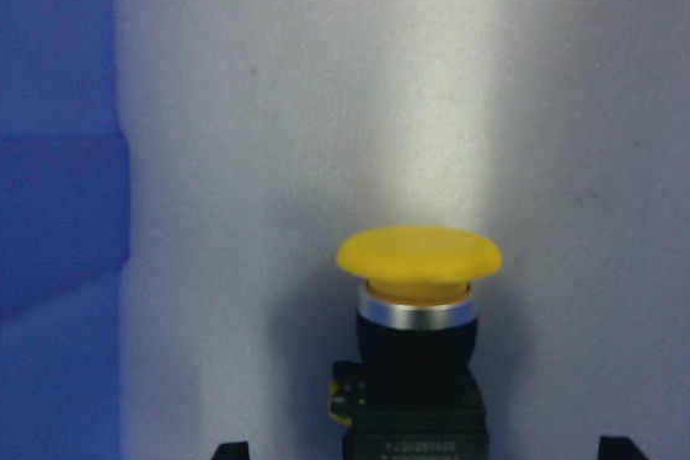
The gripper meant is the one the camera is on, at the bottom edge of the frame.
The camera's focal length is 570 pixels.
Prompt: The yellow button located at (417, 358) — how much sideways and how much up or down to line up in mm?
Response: That's 3 mm left and 34 mm up.

